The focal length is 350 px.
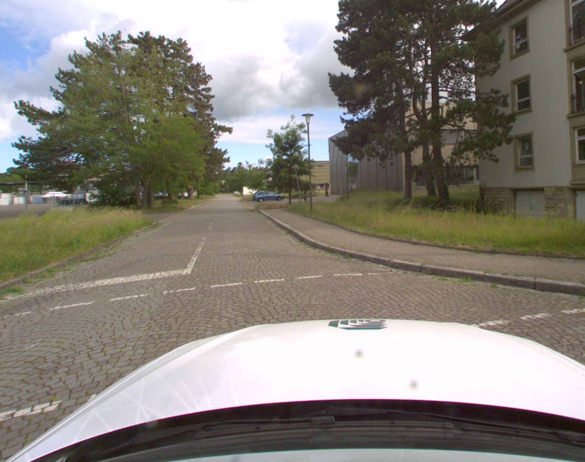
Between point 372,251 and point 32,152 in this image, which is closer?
point 372,251

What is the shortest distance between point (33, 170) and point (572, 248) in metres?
42.7

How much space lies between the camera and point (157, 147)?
108ft

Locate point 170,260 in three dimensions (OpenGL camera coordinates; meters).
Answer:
(-2.68, -0.62, -8.79)

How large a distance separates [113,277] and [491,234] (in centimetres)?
802

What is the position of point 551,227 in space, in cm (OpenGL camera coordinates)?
(577, 2, -698)

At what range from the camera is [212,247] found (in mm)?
10402

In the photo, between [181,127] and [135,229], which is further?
[181,127]

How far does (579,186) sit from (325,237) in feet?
48.4

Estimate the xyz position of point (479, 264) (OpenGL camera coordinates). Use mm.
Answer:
(3635, -656, -6393)

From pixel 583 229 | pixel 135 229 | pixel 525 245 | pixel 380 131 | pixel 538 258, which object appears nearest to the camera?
pixel 538 258

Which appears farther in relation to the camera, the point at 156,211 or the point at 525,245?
the point at 156,211

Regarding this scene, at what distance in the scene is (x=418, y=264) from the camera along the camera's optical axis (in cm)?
681

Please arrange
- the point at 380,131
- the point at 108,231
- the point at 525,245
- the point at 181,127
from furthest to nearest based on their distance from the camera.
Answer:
the point at 181,127, the point at 380,131, the point at 108,231, the point at 525,245

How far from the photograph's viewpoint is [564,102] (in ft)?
51.8

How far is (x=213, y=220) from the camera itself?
2027 centimetres

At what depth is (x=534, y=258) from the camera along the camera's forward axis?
20.5 feet

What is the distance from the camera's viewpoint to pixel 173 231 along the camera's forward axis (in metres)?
15.7

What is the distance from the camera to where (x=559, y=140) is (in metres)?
16.4

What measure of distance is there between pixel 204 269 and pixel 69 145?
32030 mm

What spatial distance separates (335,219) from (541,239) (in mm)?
8219

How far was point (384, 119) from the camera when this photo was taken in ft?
74.9

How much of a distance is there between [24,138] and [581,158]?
140ft
